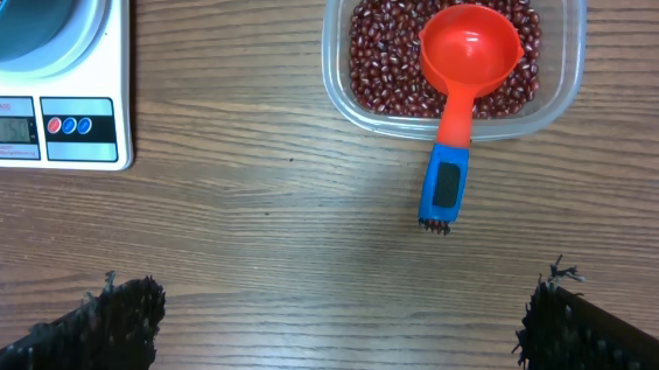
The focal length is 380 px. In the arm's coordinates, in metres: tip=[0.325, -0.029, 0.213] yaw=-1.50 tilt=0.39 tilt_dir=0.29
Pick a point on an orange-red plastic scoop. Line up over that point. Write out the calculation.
Orange-red plastic scoop: at (471, 50)
Spot straight below the gripper: (372, 191)
Error right in the picture: about 0.071 m
Error up in the picture: about 0.106 m
Picture right, in the arm's axes = (cos(yaw), sin(yaw)) = (cos(-1.50), sin(-1.50)) = (0.071, -0.997)
Picture up, in the arm's axes = (-sin(yaw), cos(yaw)) = (0.997, 0.071)
Move = error right * picture right + error up * picture up = 0.071 * (0.071, -0.997) + 0.106 * (0.997, 0.071) = (0.111, -0.063) m
Target = tip + move = (0.325, -0.029) + (0.111, -0.063) = (0.436, -0.092) m
Distance to move = sqrt(0.111^2 + (-0.063)^2) = 0.128 m
Lined up to begin with (within 0.02 m)? 0.128 >= 0.02, so no
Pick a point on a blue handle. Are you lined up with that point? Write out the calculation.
Blue handle: at (442, 190)
Spot straight below the gripper: (372, 191)
Error right in the picture: about 0.043 m
Error up in the picture: about 0.012 m
Picture right, in the arm's axes = (cos(yaw), sin(yaw)) = (cos(-1.50), sin(-1.50)) = (0.071, -0.997)
Picture up, in the arm's axes = (-sin(yaw), cos(yaw)) = (0.997, 0.071)
Move = error right * picture right + error up * picture up = 0.043 * (0.071, -0.997) + 0.012 * (0.997, 0.071) = (0.015, -0.042) m
Target = tip + move = (0.325, -0.029) + (0.015, -0.042) = (0.340, -0.071) m
Distance to move = sqrt(0.015^2 + (-0.042)^2) = 0.045 m
Lined up (within 0.02 m)? 0.045 >= 0.02, so no
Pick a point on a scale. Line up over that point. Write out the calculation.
Scale: at (54, 103)
Spot straight below the gripper: (372, 191)
Error right in the picture: about -0.271 m
Error up in the picture: about 0.070 m
Picture right, in the arm's axes = (cos(yaw), sin(yaw)) = (cos(-1.50), sin(-1.50)) = (0.071, -0.997)
Picture up, in the arm's axes = (-sin(yaw), cos(yaw)) = (0.997, 0.071)
Move = error right * picture right + error up * picture up = -0.271 * (0.071, -0.997) + 0.070 * (0.997, 0.071) = (0.051, 0.275) m
Target = tip + move = (0.325, -0.029) + (0.051, 0.275) = (0.376, 0.246) m
Distance to move = sqrt(0.051^2 + 0.275^2) = 0.280 m
Lined up to begin with (within 0.02 m)? 0.280 >= 0.02, so no
